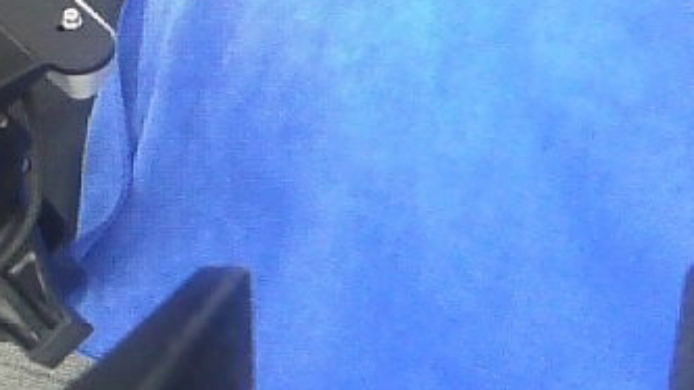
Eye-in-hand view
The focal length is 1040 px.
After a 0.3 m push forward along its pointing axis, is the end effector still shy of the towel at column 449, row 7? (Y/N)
Y

